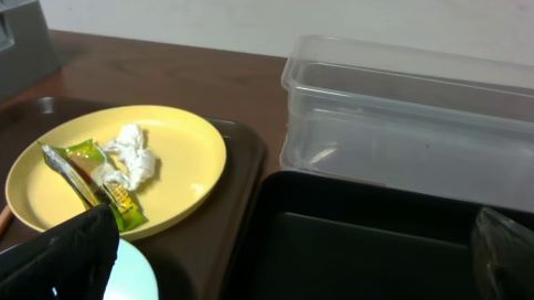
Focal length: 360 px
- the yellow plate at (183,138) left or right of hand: left
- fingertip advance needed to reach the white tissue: 20.9 cm
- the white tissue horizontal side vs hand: left
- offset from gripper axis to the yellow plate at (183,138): 11.5 cm to the left / 11.9 cm down
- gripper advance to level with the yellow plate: 26.4 cm
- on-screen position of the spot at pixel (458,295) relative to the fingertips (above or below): below
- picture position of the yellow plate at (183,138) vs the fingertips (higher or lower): higher
